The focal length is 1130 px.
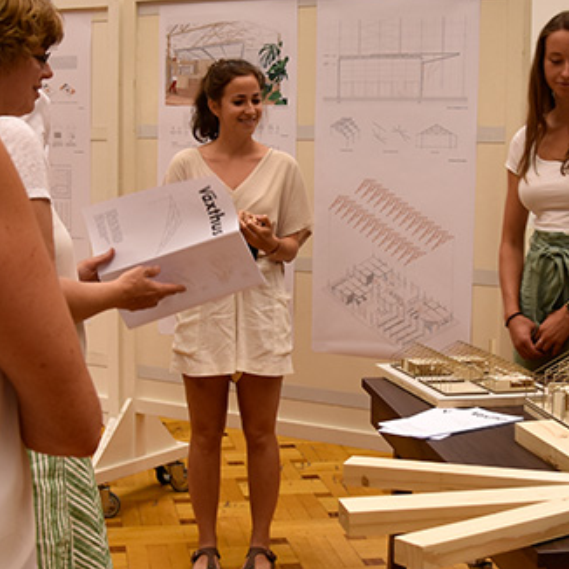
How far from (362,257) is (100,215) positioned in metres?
2.31

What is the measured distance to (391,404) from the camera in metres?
2.73

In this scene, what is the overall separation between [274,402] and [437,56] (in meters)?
1.76

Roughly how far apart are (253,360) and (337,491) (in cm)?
122

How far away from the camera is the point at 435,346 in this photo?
469cm

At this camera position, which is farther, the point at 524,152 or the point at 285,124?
the point at 285,124

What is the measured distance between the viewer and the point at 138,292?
2.45 meters

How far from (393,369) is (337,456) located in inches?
88.3

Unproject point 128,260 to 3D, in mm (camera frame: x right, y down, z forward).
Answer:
(-360, -55, 2636)

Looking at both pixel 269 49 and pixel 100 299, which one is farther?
pixel 269 49

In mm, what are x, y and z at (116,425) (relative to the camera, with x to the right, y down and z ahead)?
(-678, 567, 4613)

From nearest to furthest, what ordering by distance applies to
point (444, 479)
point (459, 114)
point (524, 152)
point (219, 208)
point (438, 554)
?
point (438, 554) < point (444, 479) < point (219, 208) < point (524, 152) < point (459, 114)

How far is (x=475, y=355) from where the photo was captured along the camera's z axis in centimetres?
315

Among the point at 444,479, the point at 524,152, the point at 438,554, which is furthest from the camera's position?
the point at 524,152

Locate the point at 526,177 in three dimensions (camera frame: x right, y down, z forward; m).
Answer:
(0.75, -0.33, 3.48)

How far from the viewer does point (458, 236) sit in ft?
15.3

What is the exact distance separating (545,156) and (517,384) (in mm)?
966

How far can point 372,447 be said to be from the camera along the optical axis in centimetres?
500

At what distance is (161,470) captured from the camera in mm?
4808

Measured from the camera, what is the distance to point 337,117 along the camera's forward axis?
16.2 feet

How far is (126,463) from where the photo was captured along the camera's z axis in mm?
4599

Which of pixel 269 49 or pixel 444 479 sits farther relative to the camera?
pixel 269 49

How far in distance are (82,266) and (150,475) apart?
246 centimetres
